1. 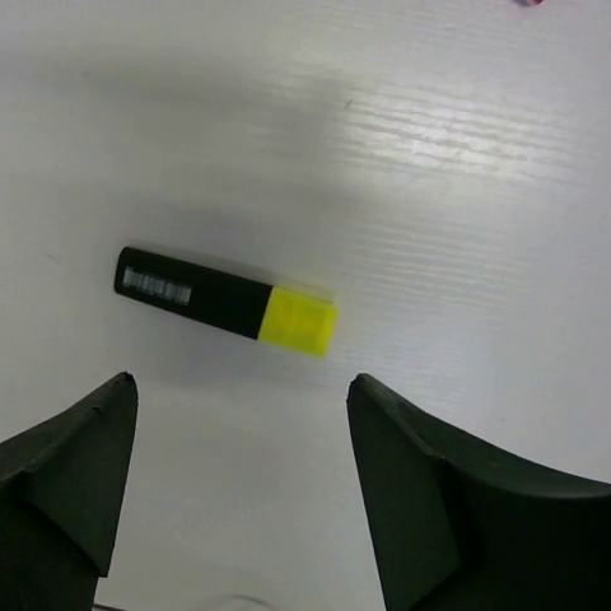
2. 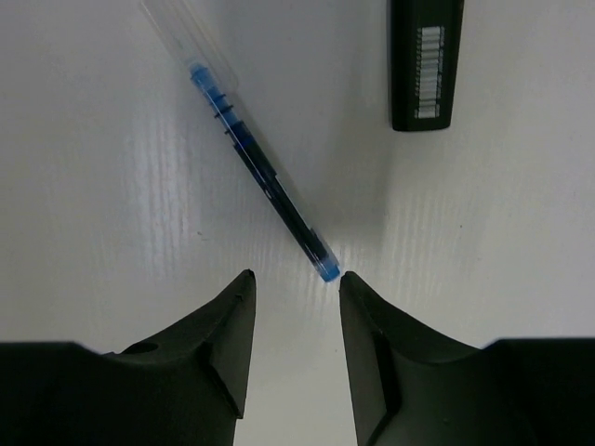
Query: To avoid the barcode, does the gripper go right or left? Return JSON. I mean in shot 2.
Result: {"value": "left"}
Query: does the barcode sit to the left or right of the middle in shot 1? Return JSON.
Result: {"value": "left"}
